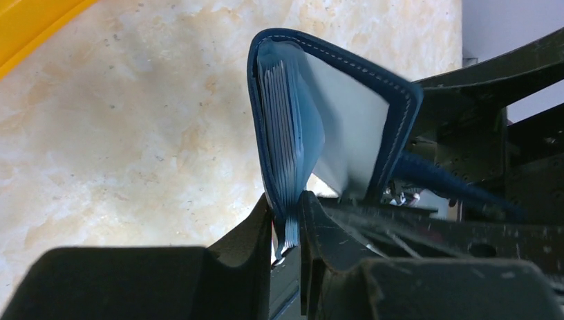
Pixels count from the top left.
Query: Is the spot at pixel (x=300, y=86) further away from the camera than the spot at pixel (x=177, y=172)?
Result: no
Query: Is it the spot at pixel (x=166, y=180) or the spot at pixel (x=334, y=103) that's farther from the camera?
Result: the spot at pixel (x=166, y=180)
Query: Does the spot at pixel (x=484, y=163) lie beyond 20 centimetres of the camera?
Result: no
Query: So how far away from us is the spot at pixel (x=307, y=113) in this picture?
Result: 12.9 centimetres
